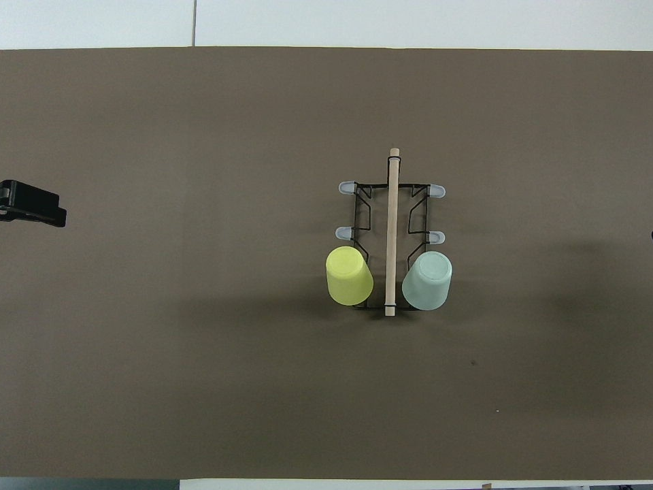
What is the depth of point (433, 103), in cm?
88.8
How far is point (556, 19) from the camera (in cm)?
91.0
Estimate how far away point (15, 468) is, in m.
0.811
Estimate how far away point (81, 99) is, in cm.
88.9
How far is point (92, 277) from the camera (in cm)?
84.7
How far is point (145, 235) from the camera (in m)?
0.852
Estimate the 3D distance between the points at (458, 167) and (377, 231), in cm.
19.4
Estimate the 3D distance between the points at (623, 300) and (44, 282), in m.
1.054
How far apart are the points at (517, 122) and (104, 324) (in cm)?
84.7
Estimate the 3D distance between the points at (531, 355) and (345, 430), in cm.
35.6
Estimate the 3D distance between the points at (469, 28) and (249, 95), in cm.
44.6
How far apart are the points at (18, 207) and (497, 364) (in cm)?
72.1
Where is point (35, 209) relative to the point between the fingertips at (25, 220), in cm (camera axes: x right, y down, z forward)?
6.9, -0.7, -7.5
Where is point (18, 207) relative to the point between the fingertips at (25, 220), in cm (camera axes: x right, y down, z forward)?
6.5, -0.7, -9.2
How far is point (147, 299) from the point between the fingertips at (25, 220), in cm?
32.1
